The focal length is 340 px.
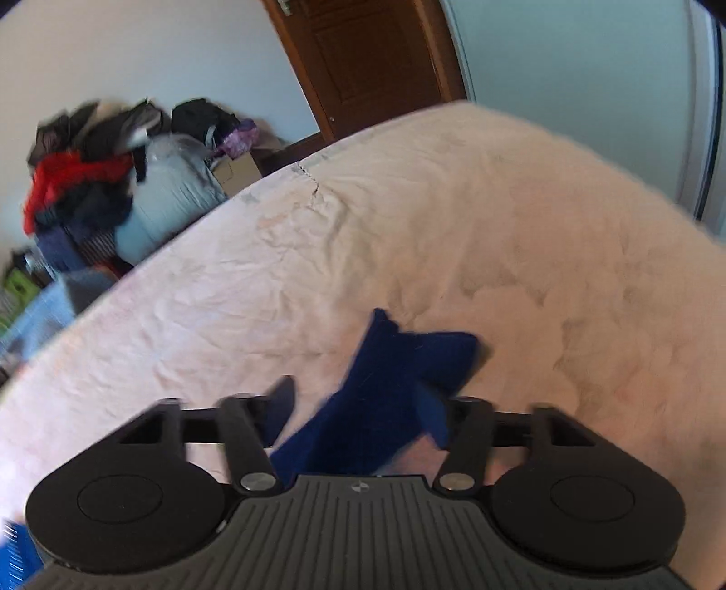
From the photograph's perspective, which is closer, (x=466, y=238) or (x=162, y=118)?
(x=466, y=238)

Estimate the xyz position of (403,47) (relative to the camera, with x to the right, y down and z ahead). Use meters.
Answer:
(0.257, -1.474, 1.525)

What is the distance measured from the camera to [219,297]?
26.4cm

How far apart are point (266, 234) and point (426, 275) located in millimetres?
159

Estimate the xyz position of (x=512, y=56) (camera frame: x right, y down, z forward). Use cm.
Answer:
(37.0, -59.5, 58.7)

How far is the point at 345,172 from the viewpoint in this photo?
1.033 ft

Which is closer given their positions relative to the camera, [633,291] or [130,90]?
[633,291]

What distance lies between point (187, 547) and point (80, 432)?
1.028ft

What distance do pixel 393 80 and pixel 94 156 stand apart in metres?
1.637

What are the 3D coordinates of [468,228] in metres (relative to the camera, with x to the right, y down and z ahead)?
(0.076, -0.052, 0.221)

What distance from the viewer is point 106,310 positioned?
0.340 m

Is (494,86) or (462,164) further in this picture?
(494,86)

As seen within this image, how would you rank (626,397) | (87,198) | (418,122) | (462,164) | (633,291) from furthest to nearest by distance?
(87,198) → (418,122) → (462,164) → (633,291) → (626,397)

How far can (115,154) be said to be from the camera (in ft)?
3.721

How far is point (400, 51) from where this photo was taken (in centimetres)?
153.6

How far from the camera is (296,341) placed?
8.25 inches

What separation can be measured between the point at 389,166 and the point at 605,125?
1.793 feet

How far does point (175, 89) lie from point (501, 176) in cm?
188.5

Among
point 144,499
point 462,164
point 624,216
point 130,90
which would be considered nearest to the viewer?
point 144,499

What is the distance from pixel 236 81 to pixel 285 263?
1785mm

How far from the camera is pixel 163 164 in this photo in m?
1.243

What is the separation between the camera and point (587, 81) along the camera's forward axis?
0.447 m

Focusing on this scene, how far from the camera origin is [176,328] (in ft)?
0.852
